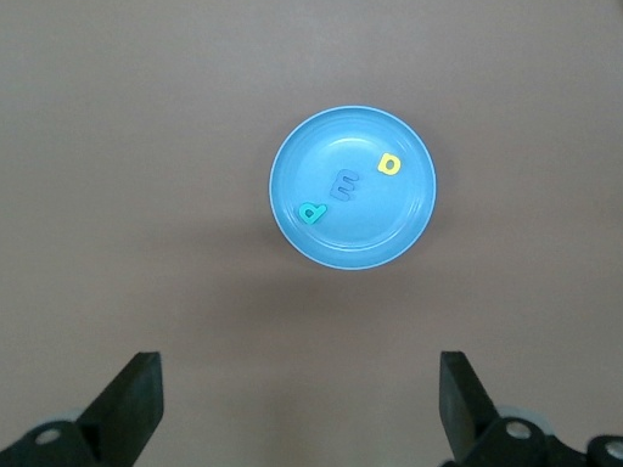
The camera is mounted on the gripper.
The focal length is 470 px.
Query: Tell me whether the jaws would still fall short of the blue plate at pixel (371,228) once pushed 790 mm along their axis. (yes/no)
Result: no
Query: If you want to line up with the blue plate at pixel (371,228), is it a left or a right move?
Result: Hmm, right.
